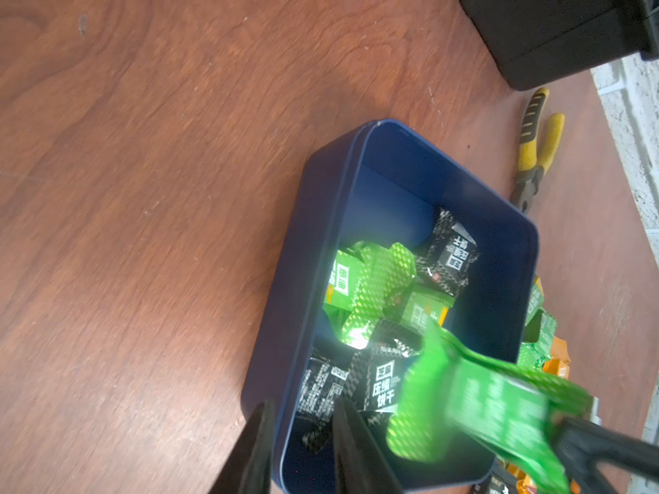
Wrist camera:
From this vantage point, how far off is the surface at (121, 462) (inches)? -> Around 5.4 in
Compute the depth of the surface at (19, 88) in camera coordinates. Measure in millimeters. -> Around 112 mm
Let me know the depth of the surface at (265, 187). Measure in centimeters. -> Around 17.2 cm
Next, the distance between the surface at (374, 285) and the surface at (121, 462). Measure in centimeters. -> Around 17.2 cm
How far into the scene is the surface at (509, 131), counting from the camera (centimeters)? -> Around 31.0 cm
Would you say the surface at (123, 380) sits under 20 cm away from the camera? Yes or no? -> Yes
